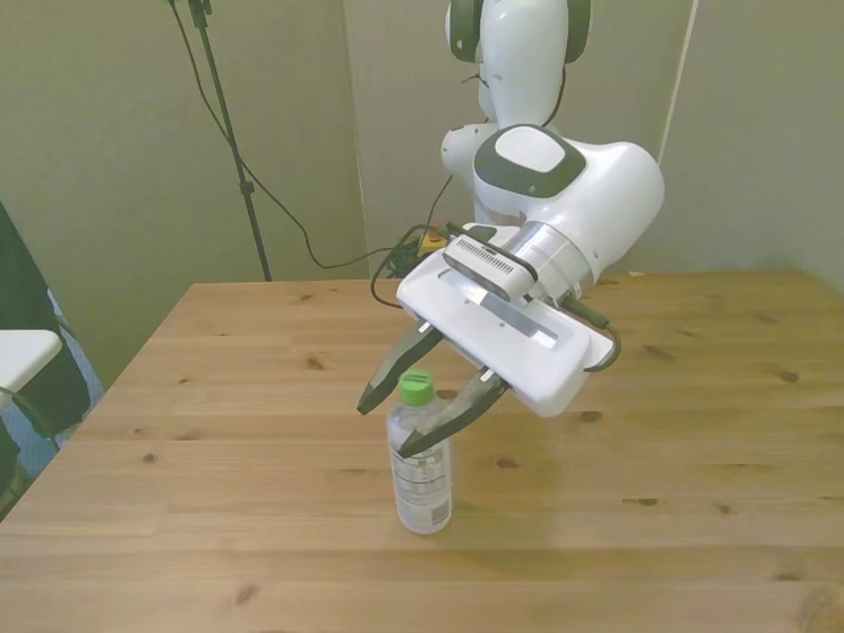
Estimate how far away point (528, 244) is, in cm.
44.2
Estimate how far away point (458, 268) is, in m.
0.492
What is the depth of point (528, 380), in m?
0.395
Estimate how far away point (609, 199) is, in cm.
44.7
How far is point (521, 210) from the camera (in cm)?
48.4
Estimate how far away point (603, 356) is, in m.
0.402
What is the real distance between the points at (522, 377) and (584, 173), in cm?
20.3
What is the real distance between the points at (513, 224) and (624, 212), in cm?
10.9
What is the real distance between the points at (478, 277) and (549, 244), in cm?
7.2
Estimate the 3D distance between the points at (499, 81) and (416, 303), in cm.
32.5
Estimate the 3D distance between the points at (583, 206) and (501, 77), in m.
0.263
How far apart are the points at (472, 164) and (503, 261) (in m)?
0.119
